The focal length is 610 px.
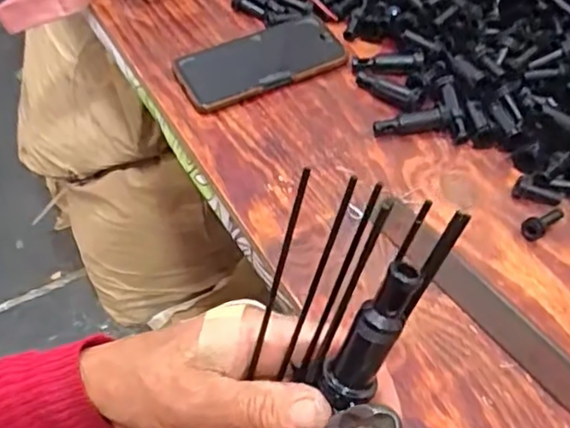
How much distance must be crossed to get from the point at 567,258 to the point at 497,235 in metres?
0.06

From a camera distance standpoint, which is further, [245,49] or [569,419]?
[245,49]

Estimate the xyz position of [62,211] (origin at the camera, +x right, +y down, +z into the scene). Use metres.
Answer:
(-0.549, -0.007, 1.476)

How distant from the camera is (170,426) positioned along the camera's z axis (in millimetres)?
250

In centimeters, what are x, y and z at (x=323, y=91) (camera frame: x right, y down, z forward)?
(3.6, -11.9, 62.4)

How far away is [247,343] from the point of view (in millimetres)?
267

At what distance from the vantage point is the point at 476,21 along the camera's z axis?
626 mm

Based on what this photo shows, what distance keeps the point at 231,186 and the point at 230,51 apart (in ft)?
0.58

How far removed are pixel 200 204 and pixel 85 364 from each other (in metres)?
0.79

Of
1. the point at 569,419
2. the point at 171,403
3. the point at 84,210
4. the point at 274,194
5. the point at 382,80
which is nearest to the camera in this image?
the point at 171,403

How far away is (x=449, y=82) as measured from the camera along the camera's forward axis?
603 mm

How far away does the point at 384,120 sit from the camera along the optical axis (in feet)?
1.92

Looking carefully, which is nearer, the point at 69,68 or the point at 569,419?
the point at 569,419

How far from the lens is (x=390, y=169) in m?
0.55

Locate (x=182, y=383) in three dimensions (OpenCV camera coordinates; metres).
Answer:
(-0.043, 0.072, 0.250)

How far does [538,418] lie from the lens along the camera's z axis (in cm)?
42.1

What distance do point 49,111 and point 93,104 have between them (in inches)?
5.79

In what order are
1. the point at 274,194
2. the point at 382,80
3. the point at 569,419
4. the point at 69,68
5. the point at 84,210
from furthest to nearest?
the point at 84,210 > the point at 69,68 > the point at 382,80 > the point at 274,194 > the point at 569,419

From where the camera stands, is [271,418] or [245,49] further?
[245,49]

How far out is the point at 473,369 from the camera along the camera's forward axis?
0.44 m

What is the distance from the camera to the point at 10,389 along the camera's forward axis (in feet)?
0.92

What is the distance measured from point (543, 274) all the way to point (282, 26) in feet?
1.20

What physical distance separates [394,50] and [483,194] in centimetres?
18.6
